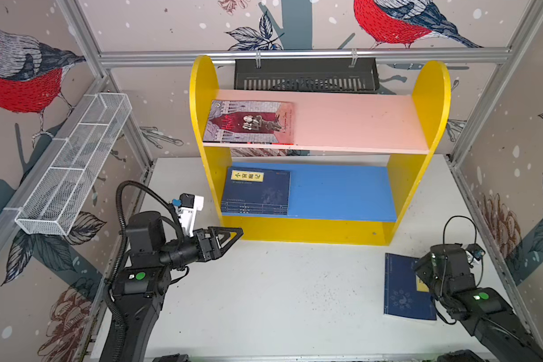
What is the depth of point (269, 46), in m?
0.957
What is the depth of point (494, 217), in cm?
104.2
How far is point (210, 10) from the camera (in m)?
0.875
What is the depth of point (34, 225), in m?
0.679
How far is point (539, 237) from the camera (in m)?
0.855
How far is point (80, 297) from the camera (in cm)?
87.9
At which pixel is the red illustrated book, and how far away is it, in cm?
(229, 121), 73.3 cm
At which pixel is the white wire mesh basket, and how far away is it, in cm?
(59, 199), 72.2 cm
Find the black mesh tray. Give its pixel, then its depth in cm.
(274, 75), 97.4 cm
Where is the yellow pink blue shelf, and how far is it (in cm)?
(354, 159), 121.4 cm
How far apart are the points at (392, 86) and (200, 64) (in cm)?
64.4
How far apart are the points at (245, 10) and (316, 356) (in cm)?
92.3
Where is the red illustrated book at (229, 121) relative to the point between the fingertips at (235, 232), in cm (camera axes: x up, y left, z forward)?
25.2, 1.3, -0.2
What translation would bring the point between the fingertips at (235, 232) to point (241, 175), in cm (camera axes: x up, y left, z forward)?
13.8, 1.4, 20.4
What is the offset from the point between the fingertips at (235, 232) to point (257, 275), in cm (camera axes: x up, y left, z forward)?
-15.2, -3.3, 19.5
